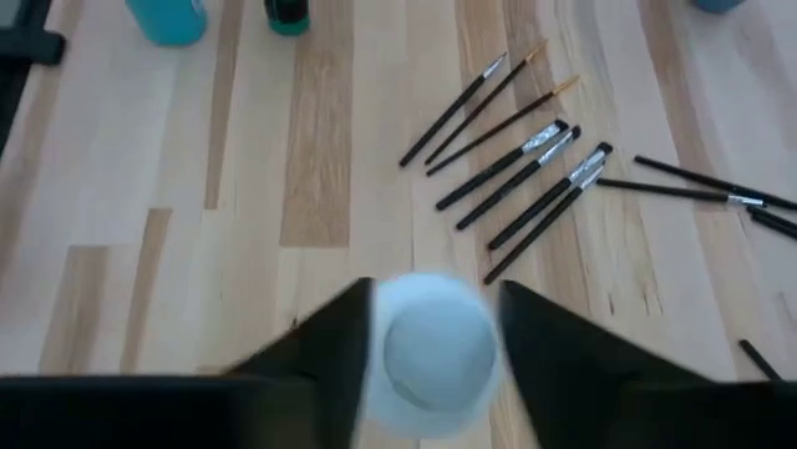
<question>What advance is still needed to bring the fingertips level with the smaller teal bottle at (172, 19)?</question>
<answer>229 mm</answer>
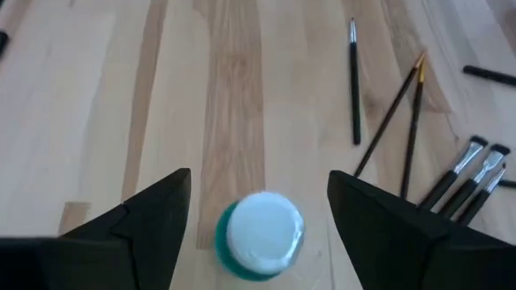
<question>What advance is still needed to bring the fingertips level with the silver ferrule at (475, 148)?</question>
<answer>120 mm</answer>
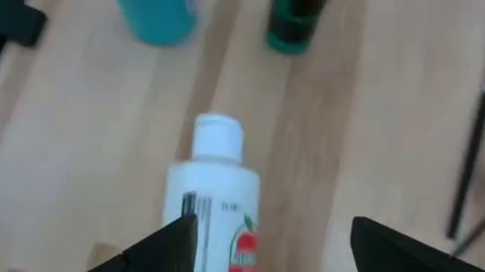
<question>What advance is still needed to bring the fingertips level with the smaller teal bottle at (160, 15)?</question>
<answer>120 mm</answer>
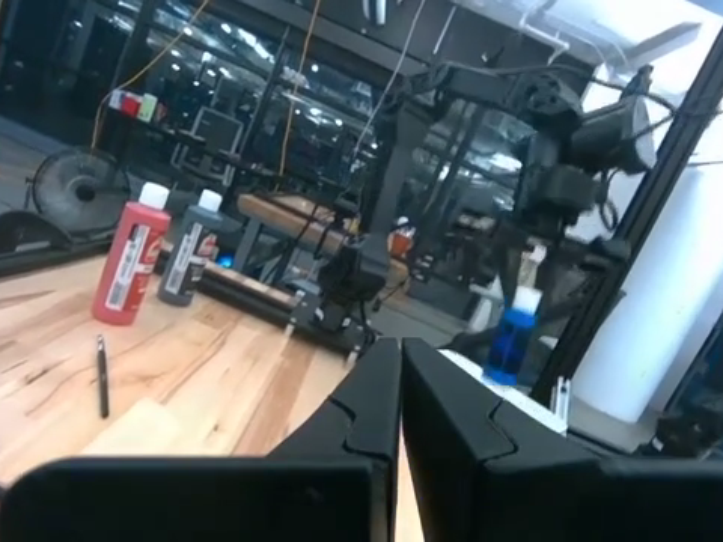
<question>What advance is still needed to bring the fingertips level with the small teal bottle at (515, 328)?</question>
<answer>368 mm</answer>
